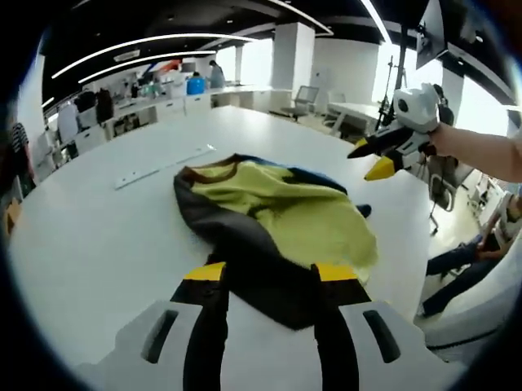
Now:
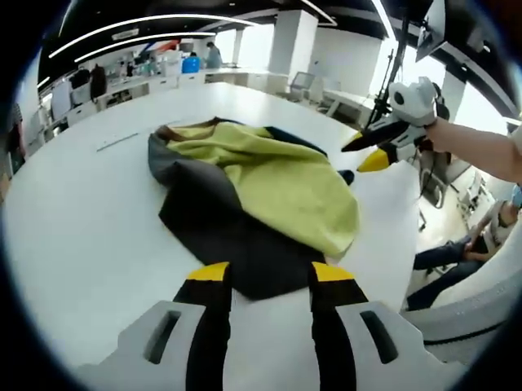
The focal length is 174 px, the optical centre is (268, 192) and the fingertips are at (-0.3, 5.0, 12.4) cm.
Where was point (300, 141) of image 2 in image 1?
[322, 181]
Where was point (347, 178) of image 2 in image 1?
[364, 212]
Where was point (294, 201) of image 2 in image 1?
[321, 241]
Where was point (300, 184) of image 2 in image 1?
[325, 223]
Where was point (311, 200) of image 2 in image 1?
[336, 239]
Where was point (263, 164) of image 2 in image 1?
[290, 207]
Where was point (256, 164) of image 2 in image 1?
[284, 206]
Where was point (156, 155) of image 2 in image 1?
[186, 203]
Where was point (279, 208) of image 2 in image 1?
[310, 250]
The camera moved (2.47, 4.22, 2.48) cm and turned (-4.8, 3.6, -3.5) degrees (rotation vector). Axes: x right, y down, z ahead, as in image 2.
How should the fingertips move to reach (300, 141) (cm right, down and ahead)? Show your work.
Match in image 1: (322, 181)
Lens distortion: too large to triangulate
Depth: about 28.3 cm
Right of the camera: about 5.5 cm
Down from the camera: about -8.8 cm
From the fingertips = (right, down, depth) - fingertips = (5.5, -8.8, 28.3) - (-0.3, 5.0, 12.4) = (5.8, -13.8, 15.9) cm
If I closed now, would that point be between the fingertips? no
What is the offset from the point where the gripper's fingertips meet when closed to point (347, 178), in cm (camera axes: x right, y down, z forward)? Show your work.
Match in image 1: (364, 212)
Lens distortion: too large to triangulate
Depth: about 25.4 cm
Right of the camera: about 12.4 cm
Down from the camera: about -2.2 cm
From the fingertips = (right, down, depth) - fingertips = (12.4, -2.2, 25.4) - (-0.3, 5.0, 12.4) = (12.7, -7.2, 13.0) cm
If I closed now, would that point be between the fingertips? no
